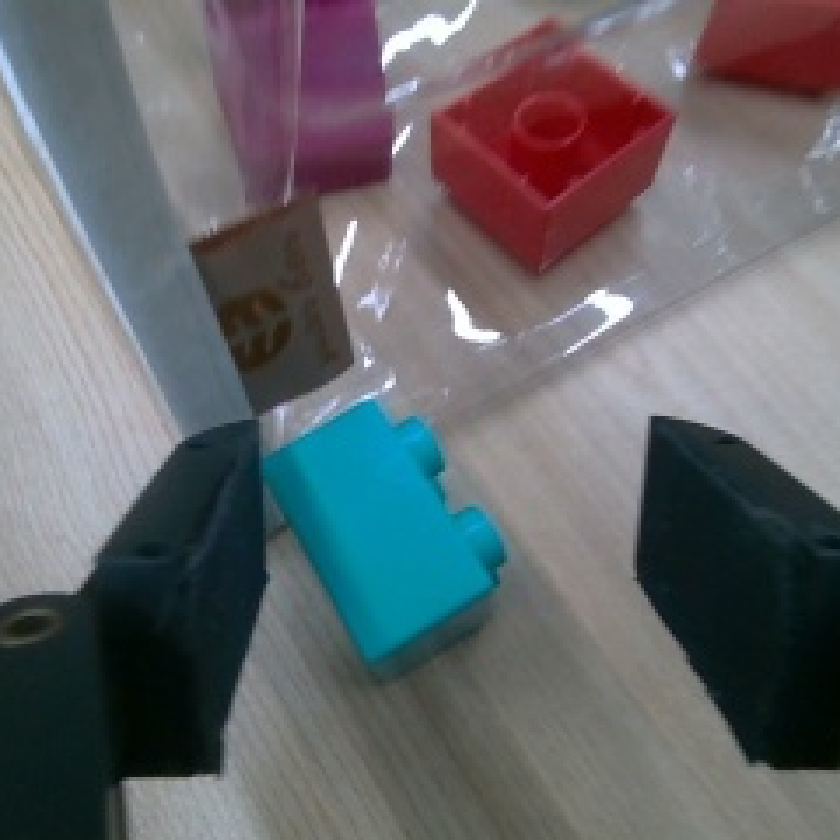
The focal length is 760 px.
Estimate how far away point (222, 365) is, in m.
0.099
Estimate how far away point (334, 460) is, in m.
0.104
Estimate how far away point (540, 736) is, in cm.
11.7
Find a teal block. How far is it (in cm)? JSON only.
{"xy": [407, 558], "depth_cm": 9.8}
